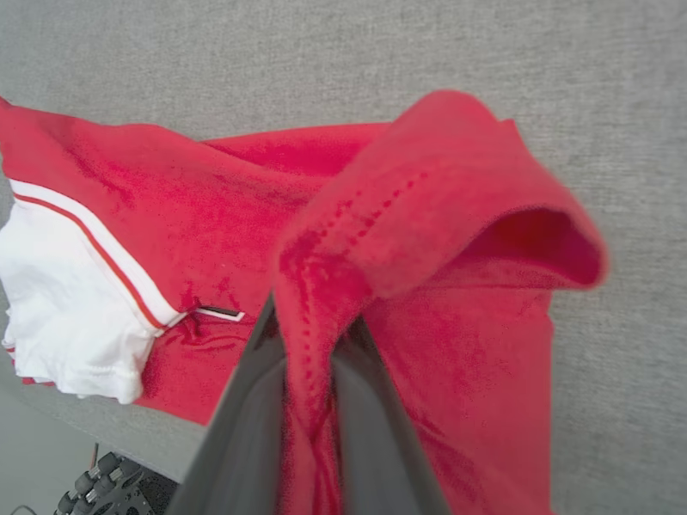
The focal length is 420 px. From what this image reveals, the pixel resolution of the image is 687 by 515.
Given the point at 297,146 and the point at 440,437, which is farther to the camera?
the point at 297,146

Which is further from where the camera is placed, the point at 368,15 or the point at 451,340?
the point at 368,15

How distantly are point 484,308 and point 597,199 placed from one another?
50mm

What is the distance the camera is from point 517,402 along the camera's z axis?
0.151 meters

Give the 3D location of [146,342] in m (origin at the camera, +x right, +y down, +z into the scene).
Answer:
(-0.100, 0.044, 0.206)

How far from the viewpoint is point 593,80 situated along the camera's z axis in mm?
147

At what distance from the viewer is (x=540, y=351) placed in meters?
0.150

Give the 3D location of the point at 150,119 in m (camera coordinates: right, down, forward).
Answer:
(-0.109, -0.079, 0.227)

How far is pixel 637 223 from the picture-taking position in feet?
0.462

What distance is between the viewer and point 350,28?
18.2 centimetres

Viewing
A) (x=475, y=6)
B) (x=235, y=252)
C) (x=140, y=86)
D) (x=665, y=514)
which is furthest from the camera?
(x=140, y=86)

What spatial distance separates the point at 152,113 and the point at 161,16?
0.198ft

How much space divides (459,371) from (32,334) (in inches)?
9.65

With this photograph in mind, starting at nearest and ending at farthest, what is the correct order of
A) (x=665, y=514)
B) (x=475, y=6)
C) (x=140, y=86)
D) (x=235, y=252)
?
(x=665, y=514) → (x=475, y=6) → (x=235, y=252) → (x=140, y=86)

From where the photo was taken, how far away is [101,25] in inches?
10.05

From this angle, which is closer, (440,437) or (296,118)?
(440,437)

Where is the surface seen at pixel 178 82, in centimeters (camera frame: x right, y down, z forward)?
(-9.1, -9.7, 22.1)

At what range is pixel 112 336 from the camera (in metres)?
0.202

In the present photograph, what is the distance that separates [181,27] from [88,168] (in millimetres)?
96

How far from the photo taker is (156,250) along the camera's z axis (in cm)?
20.3

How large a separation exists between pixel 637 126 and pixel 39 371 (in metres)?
0.309

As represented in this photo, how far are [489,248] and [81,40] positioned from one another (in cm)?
29.5

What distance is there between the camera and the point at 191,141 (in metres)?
0.193
